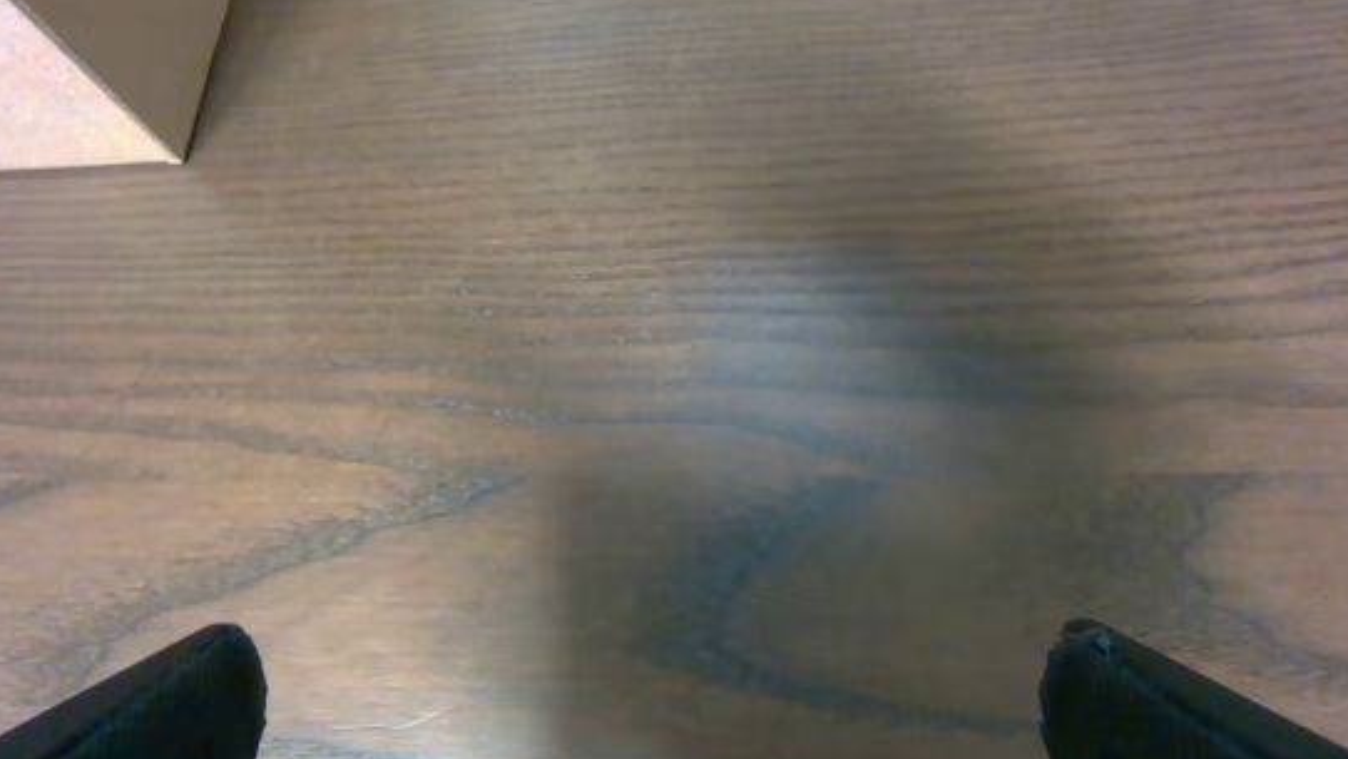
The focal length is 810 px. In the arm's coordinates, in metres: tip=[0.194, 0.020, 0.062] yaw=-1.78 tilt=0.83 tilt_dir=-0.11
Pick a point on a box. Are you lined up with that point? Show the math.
Box: at (36, 48)
Where the gripper would land if lowered straight down: (683, 708)
Offset right in the picture ≈ -0.149 m
Offset up in the picture ≈ 0.142 m
Picture right, in the arm's axes = (cos(yaw), sin(yaw)) = (cos(-1.78), sin(-1.78)) = (-0.208, -0.978)
Picture up, in the arm's axes = (-sin(yaw), cos(yaw)) = (0.978, -0.208)
Move = offset right * picture right + offset up * picture up = -0.149 * (-0.208, -0.978) + 0.142 * (0.978, -0.208) = (0.170, 0.116) m
Target = tip + move = (0.194, 0.020) + (0.170, 0.116) = (0.364, 0.136) m
Length of the move = sqrt(0.170^2 + 0.116^2) = 0.206 m
Lined up (within 0.02 m)? 0.206 >= 0.02, so no
